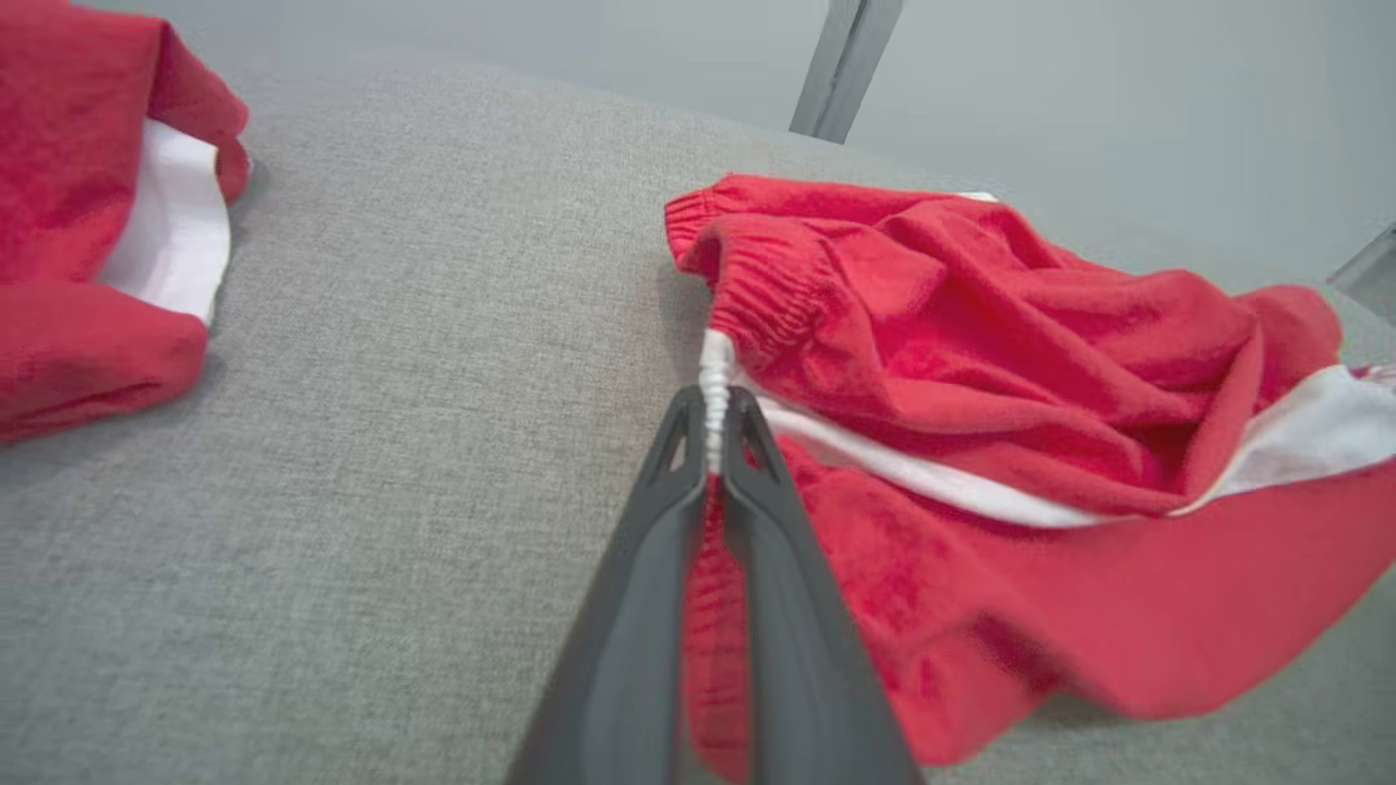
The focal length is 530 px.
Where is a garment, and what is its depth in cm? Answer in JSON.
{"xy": [1063, 377], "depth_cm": 15.3}
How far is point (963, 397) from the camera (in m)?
0.13
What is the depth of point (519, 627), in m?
0.12
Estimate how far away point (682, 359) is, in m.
0.18
